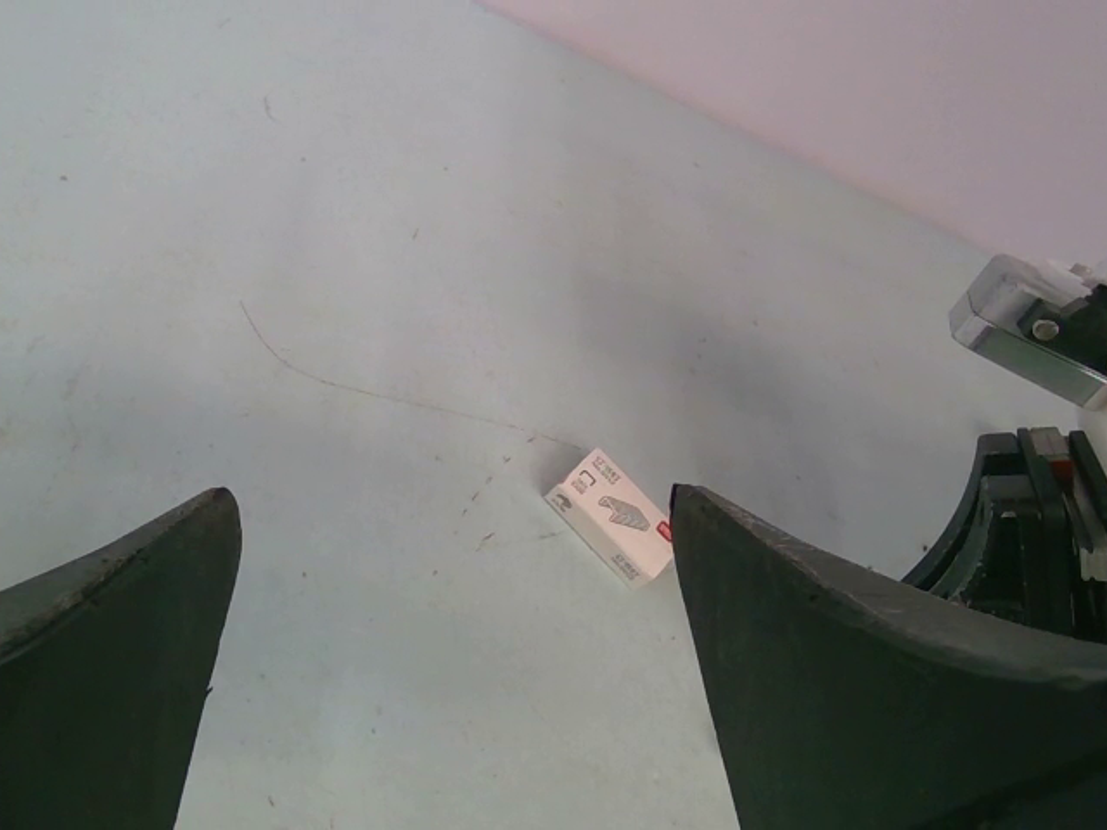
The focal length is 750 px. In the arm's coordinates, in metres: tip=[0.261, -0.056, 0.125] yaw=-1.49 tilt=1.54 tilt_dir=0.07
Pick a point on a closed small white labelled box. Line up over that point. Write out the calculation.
Closed small white labelled box: at (611, 514)
Where the gripper would land: (310, 686)
Error right in the picture: about 0.112 m
Error up in the picture: about 0.078 m
Picture right, in the arm's axes = (cos(yaw), sin(yaw)) = (cos(-1.49), sin(-1.49)) = (0.081, -0.997)
Picture up, in the arm's axes = (-sin(yaw), cos(yaw)) = (0.997, 0.081)
Move = error right * picture right + error up * picture up = 0.112 * (0.081, -0.997) + 0.078 * (0.997, 0.081) = (0.087, -0.105) m
New position = tip + move = (0.261, -0.056) + (0.087, -0.105) = (0.348, -0.161) m
Distance to move = sqrt(0.087^2 + (-0.105)^2) = 0.136 m
Already lined up (within 0.02 m)? 0.136 >= 0.02, so no
